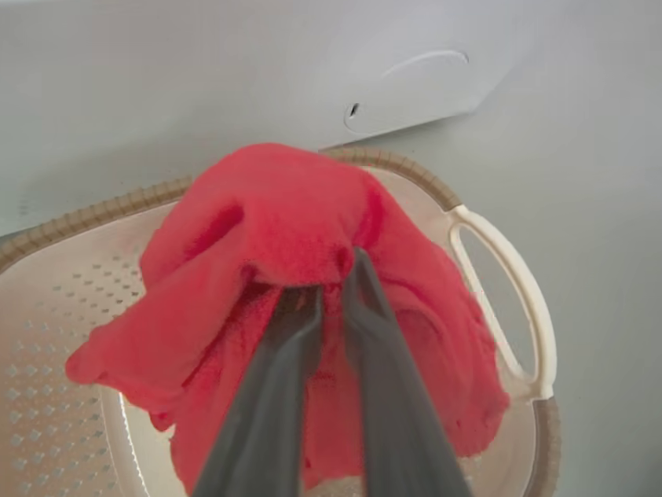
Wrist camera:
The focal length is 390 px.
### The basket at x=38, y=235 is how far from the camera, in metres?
Approximately 0.203 m

